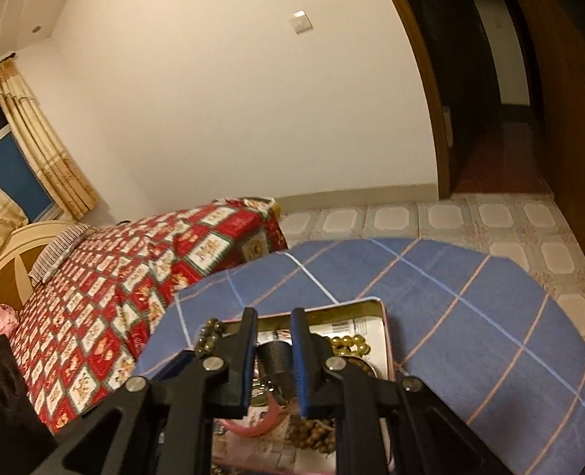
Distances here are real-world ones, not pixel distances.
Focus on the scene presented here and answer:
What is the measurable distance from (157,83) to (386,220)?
1.618 m

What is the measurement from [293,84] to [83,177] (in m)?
1.871

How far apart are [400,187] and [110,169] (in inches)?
91.20

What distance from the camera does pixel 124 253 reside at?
68.2 centimetres

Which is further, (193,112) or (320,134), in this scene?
(193,112)

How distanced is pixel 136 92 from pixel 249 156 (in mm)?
976

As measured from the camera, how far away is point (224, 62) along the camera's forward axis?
1.071 metres

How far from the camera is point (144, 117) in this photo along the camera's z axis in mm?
1438

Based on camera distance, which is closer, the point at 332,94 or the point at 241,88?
the point at 332,94

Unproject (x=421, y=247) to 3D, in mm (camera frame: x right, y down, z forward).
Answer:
(155, 10, 276)

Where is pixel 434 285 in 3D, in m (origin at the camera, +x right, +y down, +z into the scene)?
(0.150, 0.048, 0.233)

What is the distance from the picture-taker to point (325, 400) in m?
0.064

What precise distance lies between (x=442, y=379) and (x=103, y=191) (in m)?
2.491

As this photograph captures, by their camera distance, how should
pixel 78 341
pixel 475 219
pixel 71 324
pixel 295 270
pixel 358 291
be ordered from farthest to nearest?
pixel 475 219 > pixel 71 324 > pixel 78 341 > pixel 295 270 > pixel 358 291

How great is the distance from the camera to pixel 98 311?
1.498 feet

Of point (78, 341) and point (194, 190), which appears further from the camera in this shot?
point (194, 190)

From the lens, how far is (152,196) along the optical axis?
79.92 inches

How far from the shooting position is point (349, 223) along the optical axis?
4.471ft

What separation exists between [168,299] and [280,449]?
0.325 meters

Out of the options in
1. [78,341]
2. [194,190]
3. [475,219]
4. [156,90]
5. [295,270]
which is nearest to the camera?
[295,270]

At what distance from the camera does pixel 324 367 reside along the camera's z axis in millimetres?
76

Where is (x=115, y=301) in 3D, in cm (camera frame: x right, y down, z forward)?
(-38.7, 13.8, 44.4)

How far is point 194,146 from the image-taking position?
1.519m
